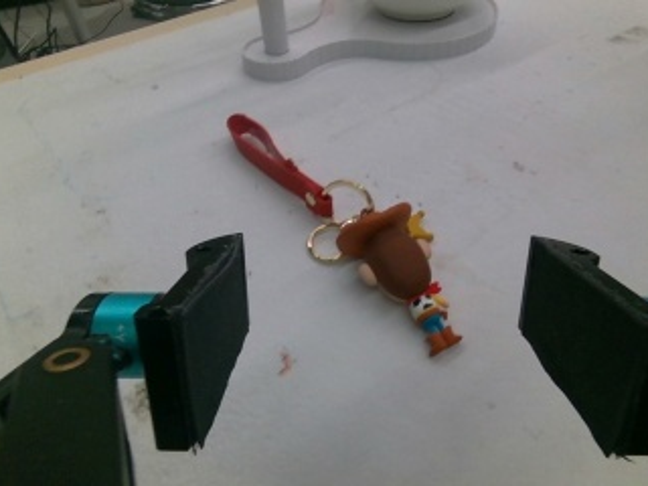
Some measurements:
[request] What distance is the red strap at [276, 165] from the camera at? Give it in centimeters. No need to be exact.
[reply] 26
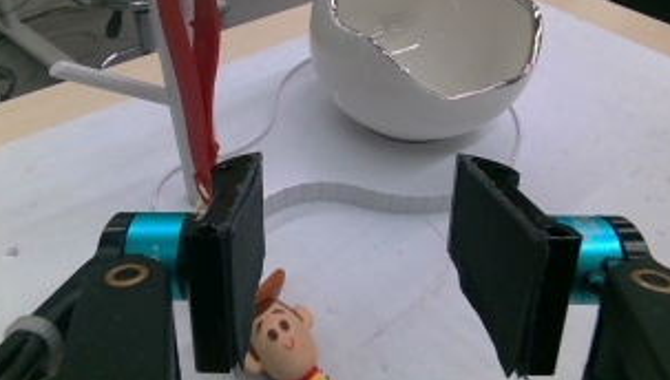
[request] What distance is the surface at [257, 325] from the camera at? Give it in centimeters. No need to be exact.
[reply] 20
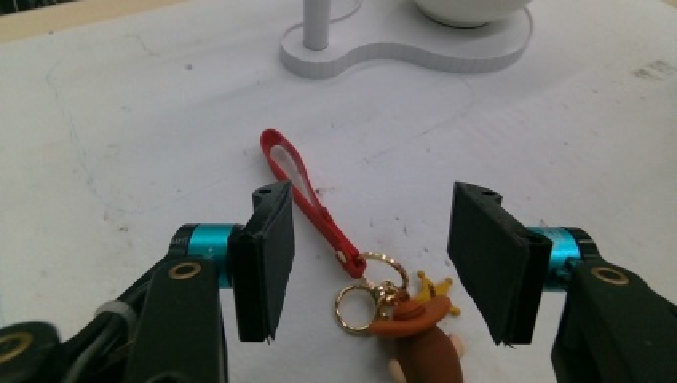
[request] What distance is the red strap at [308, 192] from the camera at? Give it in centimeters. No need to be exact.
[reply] 21
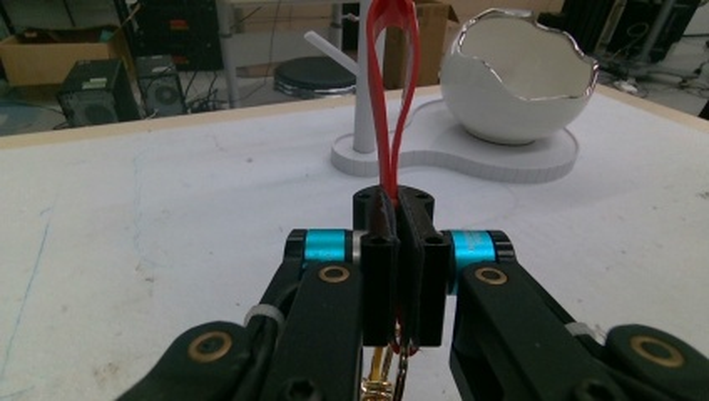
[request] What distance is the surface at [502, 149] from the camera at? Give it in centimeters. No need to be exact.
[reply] 34
